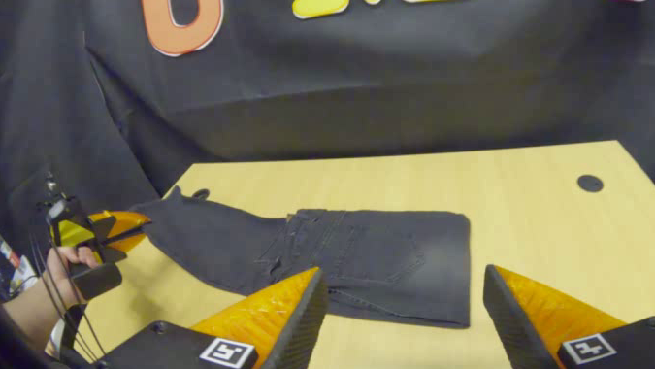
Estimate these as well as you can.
How far apart are the spot at pixel x=539, y=199 and the table at pixel x=556, y=227 in real space, point to point? Reply in plain English. roughly 7.6 cm
Under 90 cm from the camera, the spot at pixel x=338, y=13? yes
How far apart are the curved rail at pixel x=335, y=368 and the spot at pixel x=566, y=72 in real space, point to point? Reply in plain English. I don't see a curved rail.
